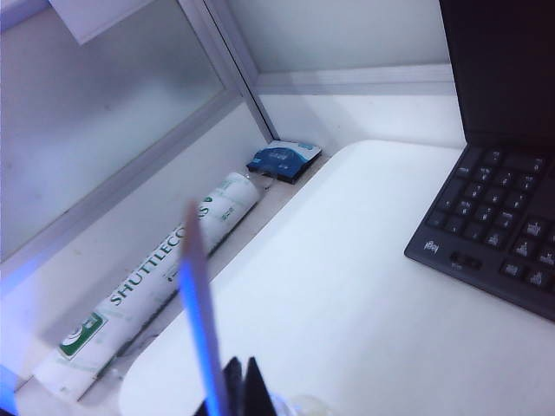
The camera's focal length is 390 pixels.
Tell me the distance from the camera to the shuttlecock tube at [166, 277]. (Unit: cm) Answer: 56.4
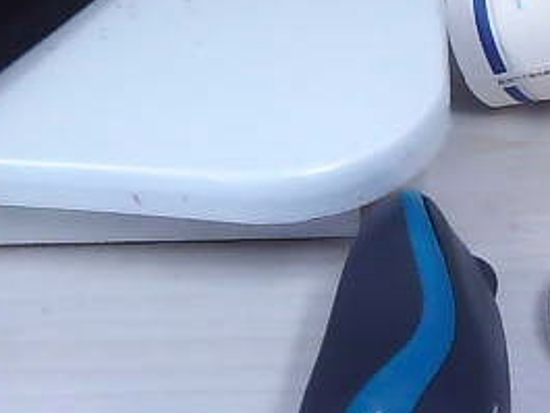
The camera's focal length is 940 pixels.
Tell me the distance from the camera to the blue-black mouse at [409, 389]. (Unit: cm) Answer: 19.8
